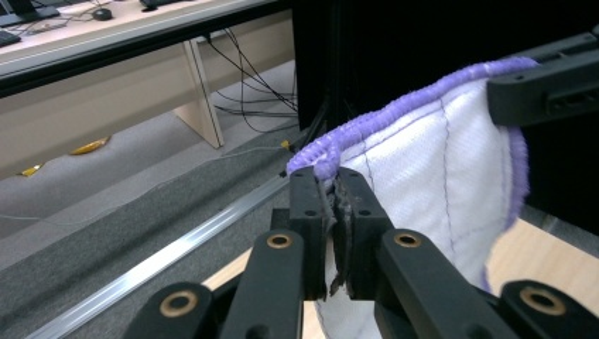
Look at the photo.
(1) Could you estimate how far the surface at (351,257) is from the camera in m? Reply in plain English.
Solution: It's about 0.08 metres away.
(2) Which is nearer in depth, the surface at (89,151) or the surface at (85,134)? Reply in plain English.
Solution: Should be the surface at (85,134).
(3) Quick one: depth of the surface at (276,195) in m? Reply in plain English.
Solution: That's 1.42 metres.
